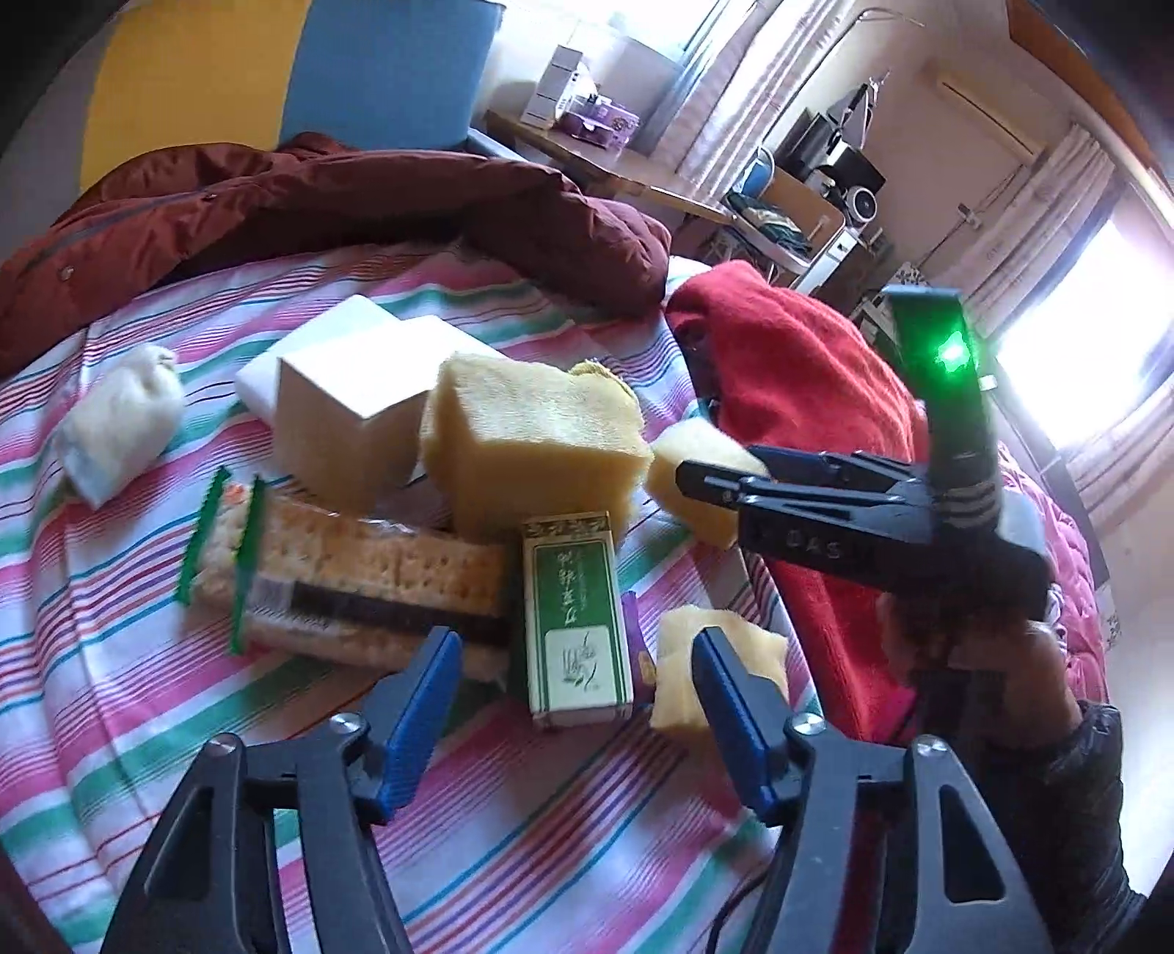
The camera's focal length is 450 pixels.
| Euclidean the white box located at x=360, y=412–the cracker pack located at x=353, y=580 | 5.5 centimeters |
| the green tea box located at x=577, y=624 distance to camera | 14.0 centimeters |
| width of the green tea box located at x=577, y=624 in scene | 3.1 centimeters |
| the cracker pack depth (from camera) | 13.4 centimeters |
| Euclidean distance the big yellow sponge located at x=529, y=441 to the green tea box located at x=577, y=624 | 6.0 centimeters |
